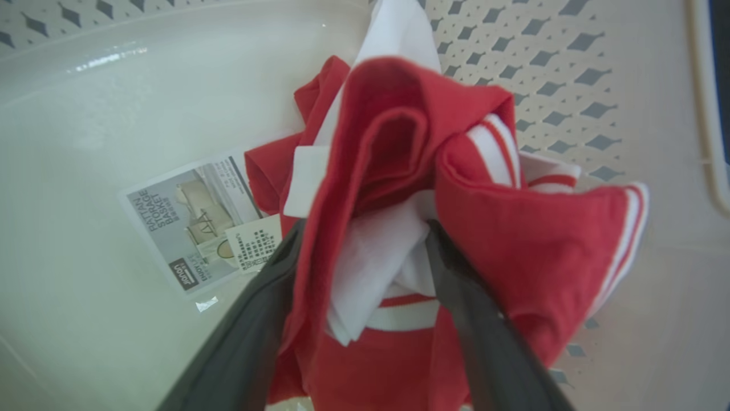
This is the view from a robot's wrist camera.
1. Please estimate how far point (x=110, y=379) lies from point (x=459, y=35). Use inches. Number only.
9
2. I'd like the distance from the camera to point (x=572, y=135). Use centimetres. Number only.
11
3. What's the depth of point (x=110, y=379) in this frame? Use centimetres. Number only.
13
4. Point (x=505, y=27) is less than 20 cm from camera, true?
Yep.
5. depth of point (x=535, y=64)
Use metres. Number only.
0.11
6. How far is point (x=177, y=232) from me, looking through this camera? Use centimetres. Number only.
14
